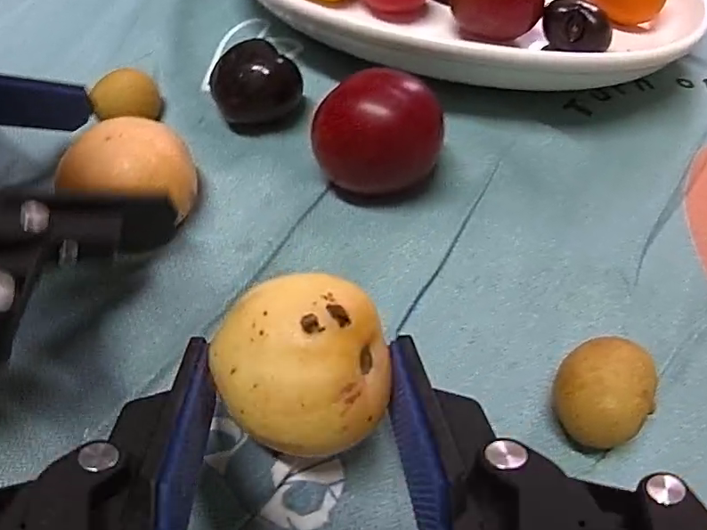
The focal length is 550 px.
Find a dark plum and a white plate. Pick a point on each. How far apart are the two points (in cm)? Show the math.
Dark plum: pixel (255, 84), depth ≈ 18.7 cm
White plate: pixel (427, 48), depth ≈ 17.1 cm
Difference across the image ≈ 5.8 cm
Depth difference = 18.7 - 17.1 = 1.6 cm
Distance = √(difference across the image² + depth difference²) = √(5.8² + 1.6²) = 6.0 cm
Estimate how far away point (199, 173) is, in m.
0.18
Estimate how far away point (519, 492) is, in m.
0.07
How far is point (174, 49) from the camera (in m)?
0.23
